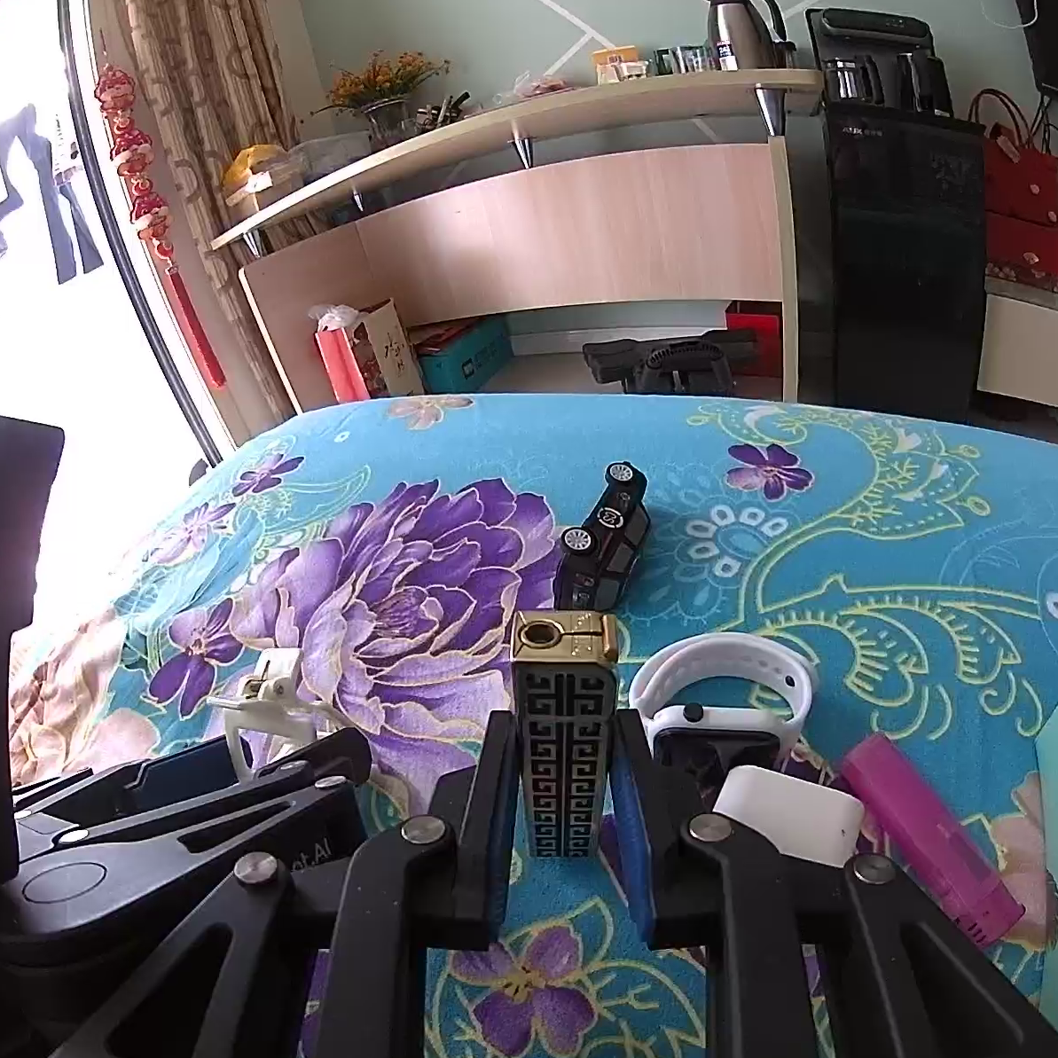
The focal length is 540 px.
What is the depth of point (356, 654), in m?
0.23
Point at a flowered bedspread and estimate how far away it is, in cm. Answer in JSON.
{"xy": [956, 575], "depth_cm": 18.4}
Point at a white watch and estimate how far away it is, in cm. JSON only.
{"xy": [709, 655], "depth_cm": 17.7}
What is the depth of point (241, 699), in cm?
15.6
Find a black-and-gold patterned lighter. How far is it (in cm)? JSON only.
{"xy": [561, 651], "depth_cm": 9.7}
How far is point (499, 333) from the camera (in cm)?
159.2
